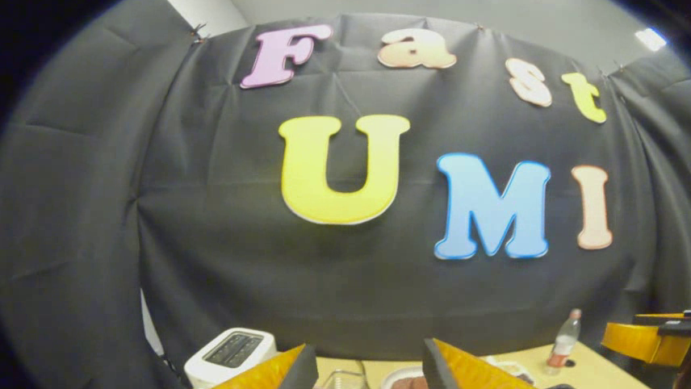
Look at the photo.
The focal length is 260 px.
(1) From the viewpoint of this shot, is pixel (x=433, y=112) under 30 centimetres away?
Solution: no
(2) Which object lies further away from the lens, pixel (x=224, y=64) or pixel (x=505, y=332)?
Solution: pixel (x=224, y=64)
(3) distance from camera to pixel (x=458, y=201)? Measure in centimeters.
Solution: 63.6 centimetres
